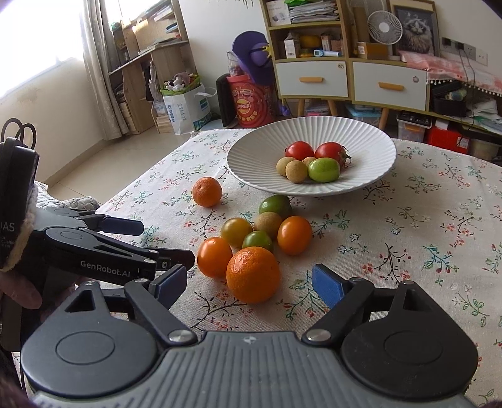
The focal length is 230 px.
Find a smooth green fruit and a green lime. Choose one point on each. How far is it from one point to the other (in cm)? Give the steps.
Smooth green fruit: at (325, 169), depth ~ 22.8 cm
Green lime: at (278, 204), depth ~ 22.3 cm
Difference in the image plane ~ 6.2 cm
Depth difference = 22.8 - 22.3 = 0.5 cm
Total distance = sqrt(difference in the image plane**2 + depth difference**2) = sqrt(6.2**2 + 0.5**2) = 6.2 cm
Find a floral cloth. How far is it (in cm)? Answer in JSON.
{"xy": [427, 224], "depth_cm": 18.5}
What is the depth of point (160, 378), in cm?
3.9
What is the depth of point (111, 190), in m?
1.156
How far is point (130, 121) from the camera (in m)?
1.866
